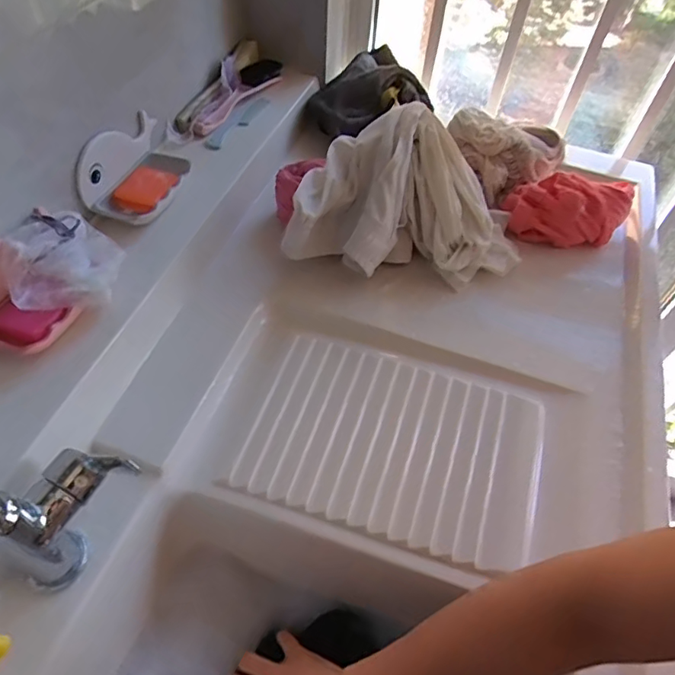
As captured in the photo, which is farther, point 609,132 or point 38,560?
point 609,132

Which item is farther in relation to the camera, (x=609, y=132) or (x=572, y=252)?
(x=609, y=132)

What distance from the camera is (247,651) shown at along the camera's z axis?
528 mm

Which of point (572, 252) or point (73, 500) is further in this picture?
point (572, 252)

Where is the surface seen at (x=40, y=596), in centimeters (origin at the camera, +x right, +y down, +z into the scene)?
(-25.3, 22.1, 44.3)

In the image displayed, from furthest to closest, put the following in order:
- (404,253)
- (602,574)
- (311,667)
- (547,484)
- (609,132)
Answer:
(609,132) > (404,253) > (547,484) > (311,667) > (602,574)

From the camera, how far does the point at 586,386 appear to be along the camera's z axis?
0.573 metres

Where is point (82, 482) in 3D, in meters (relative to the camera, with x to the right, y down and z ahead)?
(-0.206, 0.117, 0.421)

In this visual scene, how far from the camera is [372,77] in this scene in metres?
0.851

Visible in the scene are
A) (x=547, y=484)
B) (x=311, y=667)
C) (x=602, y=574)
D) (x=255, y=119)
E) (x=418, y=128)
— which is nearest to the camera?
(x=602, y=574)

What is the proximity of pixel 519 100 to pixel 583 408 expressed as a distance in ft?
2.281

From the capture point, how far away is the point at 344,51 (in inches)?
36.49

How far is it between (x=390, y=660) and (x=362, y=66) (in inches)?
33.23

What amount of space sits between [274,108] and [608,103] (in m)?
0.592

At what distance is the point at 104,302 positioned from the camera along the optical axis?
1.728ft

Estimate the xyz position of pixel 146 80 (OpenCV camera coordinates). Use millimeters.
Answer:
(-259, -349, 706)

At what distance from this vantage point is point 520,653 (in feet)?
1.179

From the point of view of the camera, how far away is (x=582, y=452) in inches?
21.55

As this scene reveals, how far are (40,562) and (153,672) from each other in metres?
0.177

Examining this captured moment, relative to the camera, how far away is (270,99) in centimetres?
83.4

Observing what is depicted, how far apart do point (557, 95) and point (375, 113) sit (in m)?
0.371

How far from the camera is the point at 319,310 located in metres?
0.636

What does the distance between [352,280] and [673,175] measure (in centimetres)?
68.5
